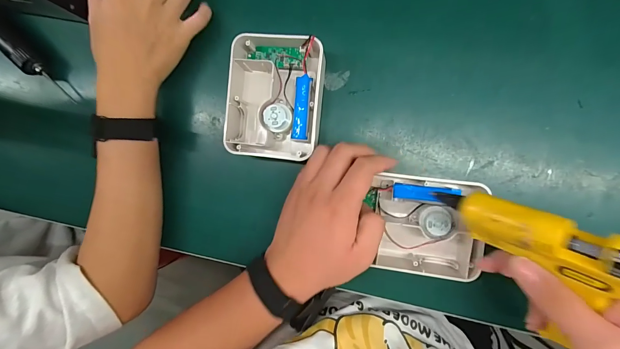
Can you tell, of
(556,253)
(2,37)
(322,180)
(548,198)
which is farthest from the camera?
(2,37)

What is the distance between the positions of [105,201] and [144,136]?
8.0 cm

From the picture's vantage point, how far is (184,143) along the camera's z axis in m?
0.389

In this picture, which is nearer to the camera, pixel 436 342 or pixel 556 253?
pixel 556 253

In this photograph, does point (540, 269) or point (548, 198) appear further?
point (548, 198)

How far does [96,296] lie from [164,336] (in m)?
0.081

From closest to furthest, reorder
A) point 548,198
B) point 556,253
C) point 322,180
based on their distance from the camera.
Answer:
1. point 556,253
2. point 322,180
3. point 548,198

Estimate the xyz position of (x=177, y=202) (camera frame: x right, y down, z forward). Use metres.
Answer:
(-0.166, 0.035, 0.384)

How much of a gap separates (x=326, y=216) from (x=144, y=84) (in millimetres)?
236

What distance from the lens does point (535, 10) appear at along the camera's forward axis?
0.314 m

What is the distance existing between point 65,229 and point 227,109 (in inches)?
14.66

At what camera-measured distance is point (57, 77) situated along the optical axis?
0.390 metres

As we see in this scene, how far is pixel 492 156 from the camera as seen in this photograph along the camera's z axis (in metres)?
0.331

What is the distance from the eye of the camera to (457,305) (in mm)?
349

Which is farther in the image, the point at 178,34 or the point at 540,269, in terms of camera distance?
the point at 178,34

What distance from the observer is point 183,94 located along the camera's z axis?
37.7 cm

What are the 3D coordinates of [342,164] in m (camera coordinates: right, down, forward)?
(0.031, -0.009, 0.298)

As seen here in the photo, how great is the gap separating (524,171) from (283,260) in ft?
0.889

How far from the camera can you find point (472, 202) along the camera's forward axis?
0.790 feet

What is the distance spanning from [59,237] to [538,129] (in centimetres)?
66.3

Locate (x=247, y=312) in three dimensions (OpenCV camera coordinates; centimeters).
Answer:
(-6.2, 13.6, 30.2)

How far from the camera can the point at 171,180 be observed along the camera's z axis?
1.241ft

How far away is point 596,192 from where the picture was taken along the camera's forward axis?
0.318 metres
